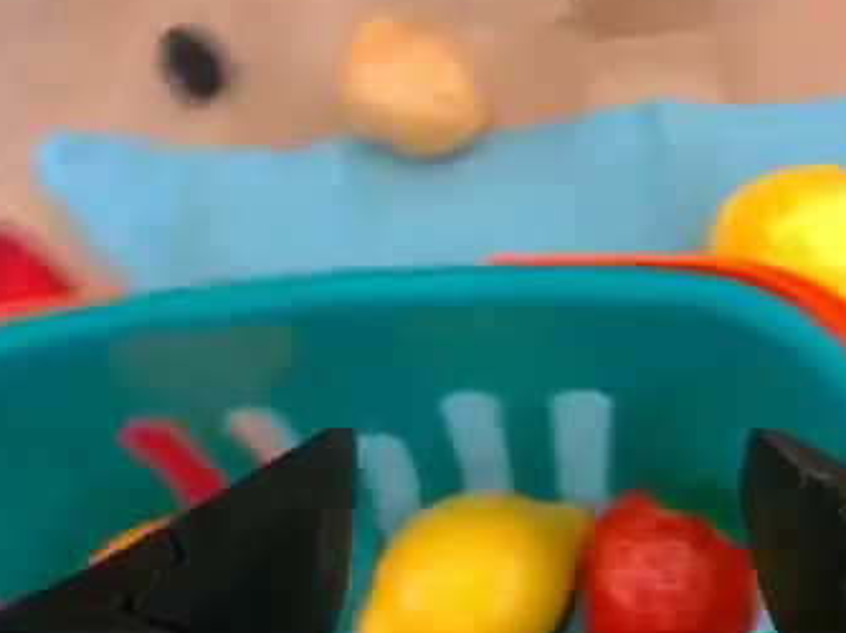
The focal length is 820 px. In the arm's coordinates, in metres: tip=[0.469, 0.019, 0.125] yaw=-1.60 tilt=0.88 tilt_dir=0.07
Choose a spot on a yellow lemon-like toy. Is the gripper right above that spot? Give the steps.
Yellow lemon-like toy: pixel (469, 583)
Where the gripper would land: (575, 615)
Gap right in the picture: about -0.024 m
Gap up in the picture: about 0.005 m
Picture right, in the arm's axes = (cos(yaw), sin(yaw)) = (cos(-1.60), sin(-1.60)) = (-0.029, -1.000)
Picture up, in the arm's axes = (-sin(yaw), cos(yaw)) = (1.000, -0.029)
Move = gap right * picture right + gap up * picture up = -0.024 * (-0.029, -1.000) + 0.005 * (1.000, -0.029) = (0.006, 0.024) m
New position = tip + move = (0.469, 0.019) + (0.006, 0.024) = (0.475, 0.043) m
Distance to move = sqrt(0.006^2 + 0.024^2) = 0.025 m
Lined up (within 0.02 m)? 0.025 >= 0.02, so no
